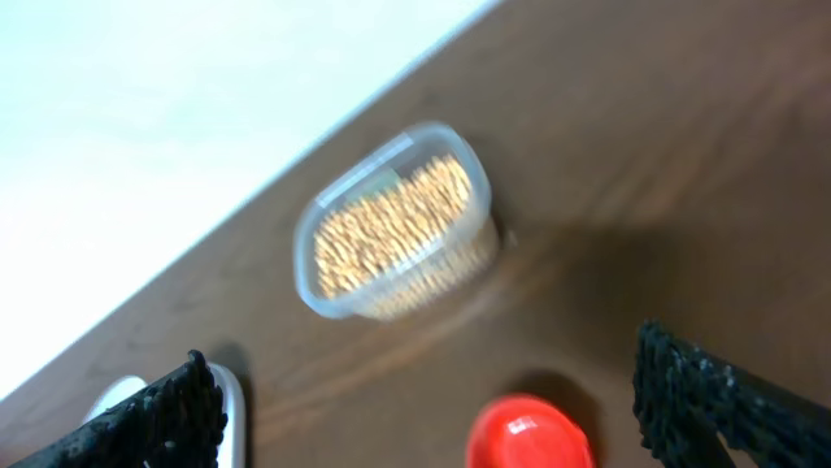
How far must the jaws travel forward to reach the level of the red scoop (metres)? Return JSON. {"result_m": 0.092}
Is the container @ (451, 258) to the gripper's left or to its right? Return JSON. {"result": "right"}
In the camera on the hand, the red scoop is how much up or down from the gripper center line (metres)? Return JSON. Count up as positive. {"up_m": -0.126}
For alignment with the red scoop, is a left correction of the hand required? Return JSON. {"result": false}
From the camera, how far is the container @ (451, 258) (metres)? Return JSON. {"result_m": 0.285}
